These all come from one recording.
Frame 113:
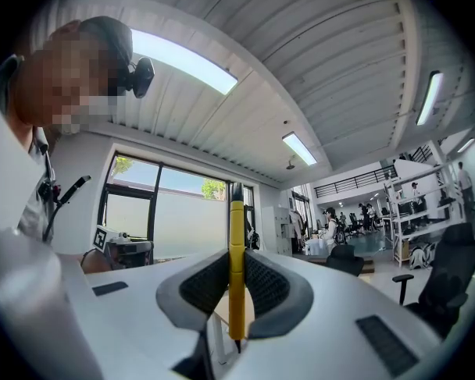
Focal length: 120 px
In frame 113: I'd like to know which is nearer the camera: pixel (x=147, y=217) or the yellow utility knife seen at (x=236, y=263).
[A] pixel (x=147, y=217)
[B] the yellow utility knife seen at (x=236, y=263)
B
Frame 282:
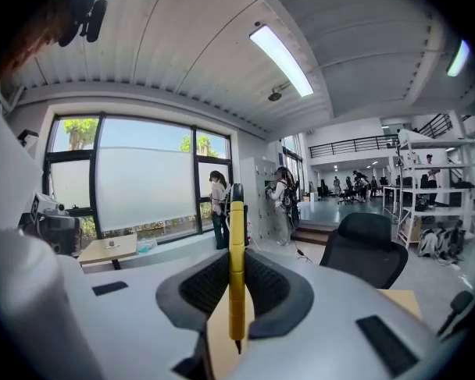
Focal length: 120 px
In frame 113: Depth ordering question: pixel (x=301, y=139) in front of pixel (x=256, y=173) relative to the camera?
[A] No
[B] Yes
B
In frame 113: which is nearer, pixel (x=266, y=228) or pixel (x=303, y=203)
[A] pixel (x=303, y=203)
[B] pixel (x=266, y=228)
B
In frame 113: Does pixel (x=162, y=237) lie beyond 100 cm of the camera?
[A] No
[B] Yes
B
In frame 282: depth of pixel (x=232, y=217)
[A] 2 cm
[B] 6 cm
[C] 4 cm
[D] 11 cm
D
